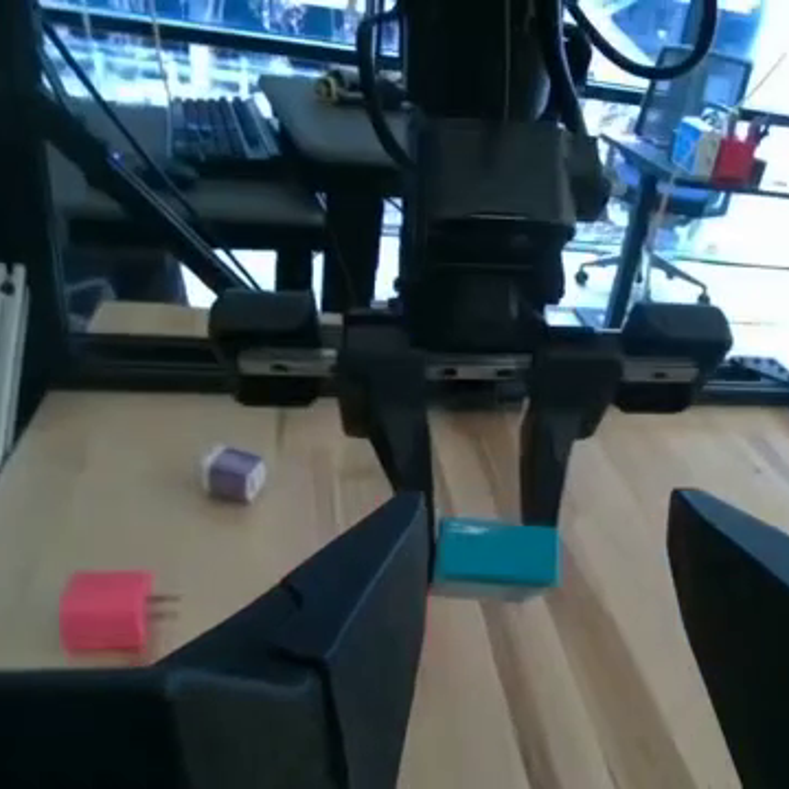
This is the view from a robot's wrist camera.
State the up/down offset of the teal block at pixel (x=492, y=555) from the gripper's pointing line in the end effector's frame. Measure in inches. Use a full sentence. The tool-frame vertical offset from the gripper line to the teal block at pixel (x=492, y=555) comes out to 2.3 inches down.
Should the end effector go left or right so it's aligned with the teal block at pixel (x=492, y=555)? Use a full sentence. Compared with the jaws, the teal block at pixel (x=492, y=555) is off to the left.
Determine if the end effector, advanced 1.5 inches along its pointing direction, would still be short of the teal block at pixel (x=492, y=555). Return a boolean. True
